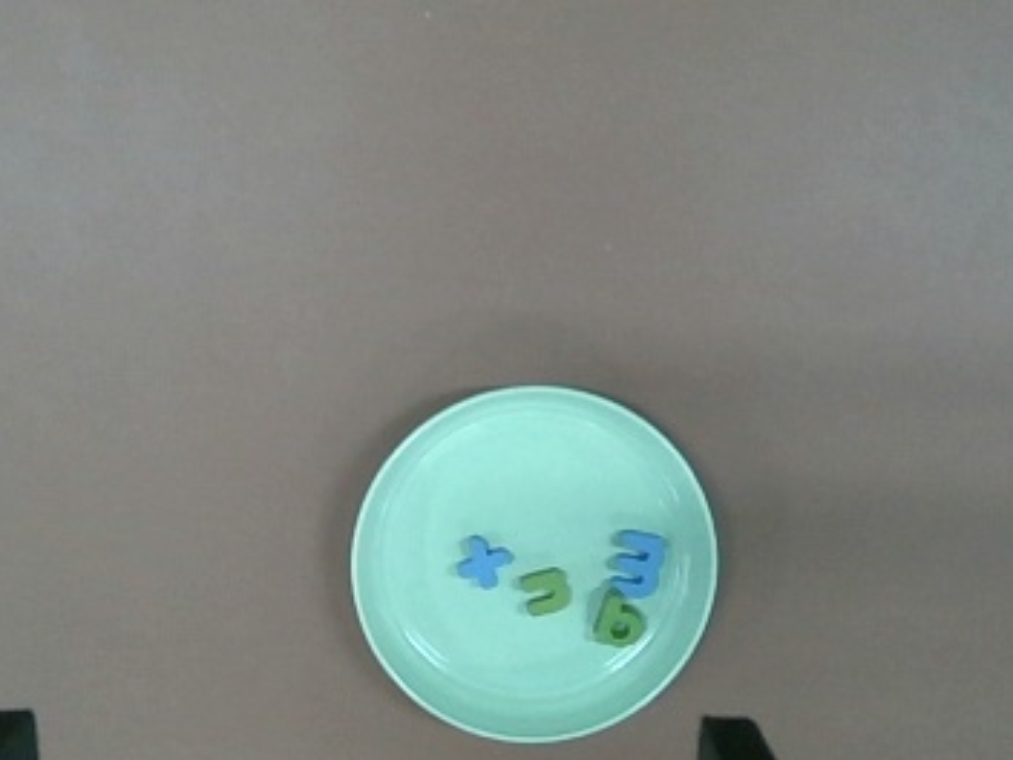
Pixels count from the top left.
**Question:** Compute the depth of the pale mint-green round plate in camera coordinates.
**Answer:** ~62.6 centimeters.

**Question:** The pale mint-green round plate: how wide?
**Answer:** ~19.9 centimeters.

